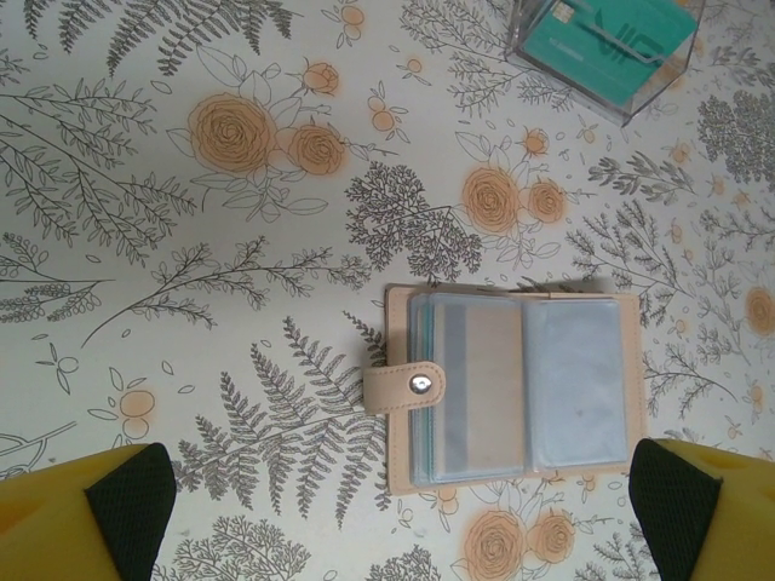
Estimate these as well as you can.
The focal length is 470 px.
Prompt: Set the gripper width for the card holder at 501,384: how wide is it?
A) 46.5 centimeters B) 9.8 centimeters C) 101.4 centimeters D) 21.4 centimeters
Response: B)

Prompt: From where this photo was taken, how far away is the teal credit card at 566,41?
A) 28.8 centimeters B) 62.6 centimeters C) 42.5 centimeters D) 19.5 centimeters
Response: A)

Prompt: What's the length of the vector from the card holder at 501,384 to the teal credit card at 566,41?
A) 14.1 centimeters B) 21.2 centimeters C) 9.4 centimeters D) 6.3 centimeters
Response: B)

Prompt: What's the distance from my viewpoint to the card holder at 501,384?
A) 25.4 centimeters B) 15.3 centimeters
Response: A)

